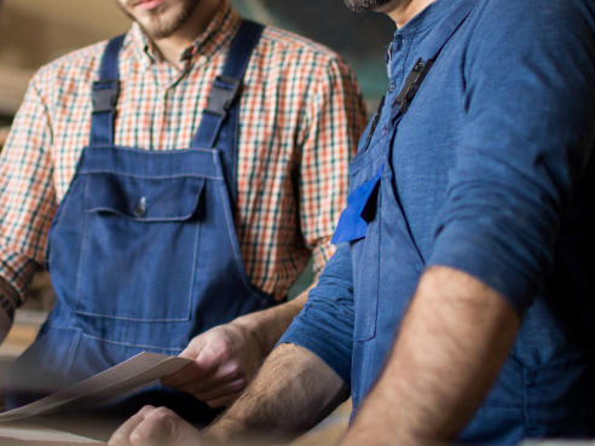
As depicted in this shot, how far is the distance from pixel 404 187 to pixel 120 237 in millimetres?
814

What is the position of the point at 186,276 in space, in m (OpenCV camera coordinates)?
(-0.19, 0.09, 1.83)

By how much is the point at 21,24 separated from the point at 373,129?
432 centimetres

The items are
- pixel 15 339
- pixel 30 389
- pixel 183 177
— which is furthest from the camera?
pixel 15 339

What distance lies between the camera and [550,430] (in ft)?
3.45

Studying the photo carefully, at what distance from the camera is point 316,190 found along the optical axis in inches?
73.7

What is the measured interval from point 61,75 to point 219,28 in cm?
33

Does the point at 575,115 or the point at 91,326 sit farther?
the point at 91,326

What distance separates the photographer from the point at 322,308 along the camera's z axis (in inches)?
56.3

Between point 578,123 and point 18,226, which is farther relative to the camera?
point 18,226

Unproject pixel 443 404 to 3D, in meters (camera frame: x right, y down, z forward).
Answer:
(0.11, 0.14, 0.87)

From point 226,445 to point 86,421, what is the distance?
206 millimetres

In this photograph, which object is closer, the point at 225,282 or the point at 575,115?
the point at 575,115

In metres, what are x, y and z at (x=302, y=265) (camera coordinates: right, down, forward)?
(0.01, 0.07, 1.95)

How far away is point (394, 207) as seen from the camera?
1.20 meters

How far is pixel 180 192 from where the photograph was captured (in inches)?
73.1

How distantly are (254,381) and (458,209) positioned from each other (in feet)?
1.76

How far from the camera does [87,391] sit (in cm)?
113

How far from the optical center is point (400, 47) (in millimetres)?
1366

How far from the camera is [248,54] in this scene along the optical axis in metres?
1.92

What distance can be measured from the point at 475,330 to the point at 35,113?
4.49ft

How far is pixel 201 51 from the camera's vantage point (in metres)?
1.96

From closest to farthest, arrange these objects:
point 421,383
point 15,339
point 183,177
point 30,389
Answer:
point 421,383 < point 30,389 < point 183,177 < point 15,339
